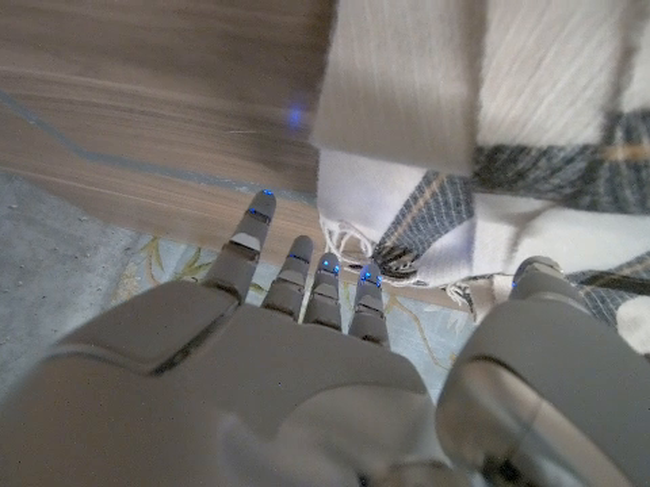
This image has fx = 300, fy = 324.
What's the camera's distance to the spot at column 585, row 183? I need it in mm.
77
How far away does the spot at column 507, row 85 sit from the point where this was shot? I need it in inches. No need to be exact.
3
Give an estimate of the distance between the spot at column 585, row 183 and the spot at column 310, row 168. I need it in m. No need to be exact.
0.14
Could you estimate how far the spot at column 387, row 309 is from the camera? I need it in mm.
452
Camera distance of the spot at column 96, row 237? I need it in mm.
550
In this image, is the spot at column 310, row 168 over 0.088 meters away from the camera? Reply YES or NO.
YES
